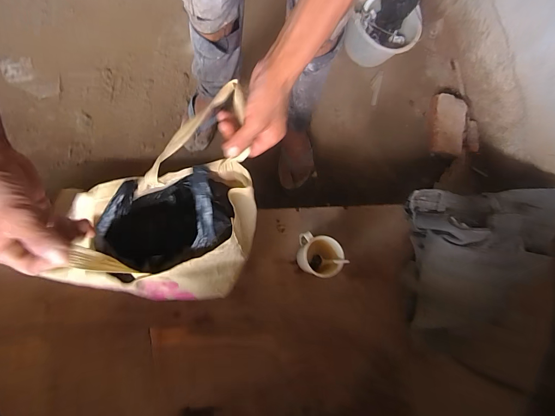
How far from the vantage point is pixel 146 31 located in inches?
41.43

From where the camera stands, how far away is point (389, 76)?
3.808ft

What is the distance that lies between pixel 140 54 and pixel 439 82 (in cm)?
106.9

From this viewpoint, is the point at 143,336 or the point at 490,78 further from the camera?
the point at 490,78

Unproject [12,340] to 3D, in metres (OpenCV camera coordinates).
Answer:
(-0.556, 0.277, 0.636)

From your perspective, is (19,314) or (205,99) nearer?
(19,314)

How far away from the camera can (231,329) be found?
0.713m

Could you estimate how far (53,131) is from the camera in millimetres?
940

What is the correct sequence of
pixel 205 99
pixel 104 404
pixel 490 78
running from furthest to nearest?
1. pixel 490 78
2. pixel 205 99
3. pixel 104 404

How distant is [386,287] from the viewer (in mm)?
786

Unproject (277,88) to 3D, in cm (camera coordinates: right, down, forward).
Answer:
(-0.1, -14.5, 36.8)

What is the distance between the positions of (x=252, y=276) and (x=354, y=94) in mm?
730

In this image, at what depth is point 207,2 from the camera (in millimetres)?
573

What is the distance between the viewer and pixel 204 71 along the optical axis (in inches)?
32.24

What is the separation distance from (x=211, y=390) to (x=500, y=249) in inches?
27.85

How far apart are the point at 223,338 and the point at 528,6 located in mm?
1153

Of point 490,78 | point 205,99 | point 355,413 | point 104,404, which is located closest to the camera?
point 104,404

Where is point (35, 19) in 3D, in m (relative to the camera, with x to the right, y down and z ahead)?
(-0.846, -0.658, 1.010)

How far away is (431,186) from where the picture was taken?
1062 millimetres

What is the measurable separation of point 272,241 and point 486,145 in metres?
0.829

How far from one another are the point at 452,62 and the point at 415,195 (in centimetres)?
70.8

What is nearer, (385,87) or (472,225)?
(472,225)

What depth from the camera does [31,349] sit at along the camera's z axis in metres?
0.635
